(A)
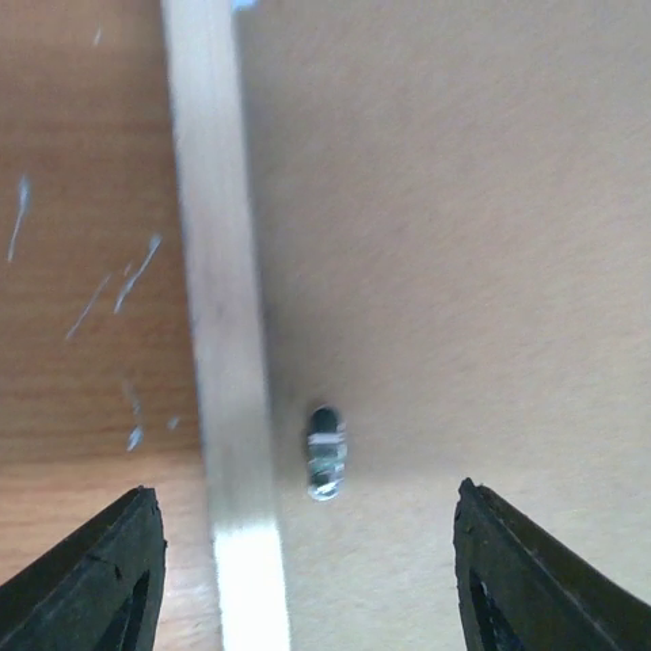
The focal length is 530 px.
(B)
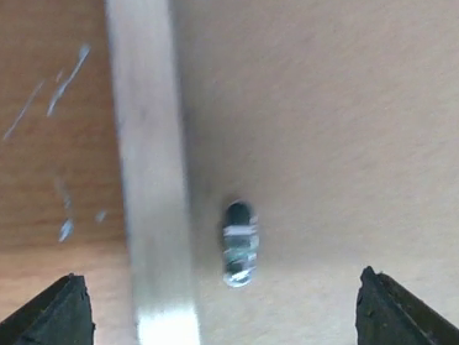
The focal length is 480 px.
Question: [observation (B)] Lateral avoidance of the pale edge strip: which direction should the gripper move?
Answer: Right.

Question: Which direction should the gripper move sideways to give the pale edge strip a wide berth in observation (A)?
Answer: Right.

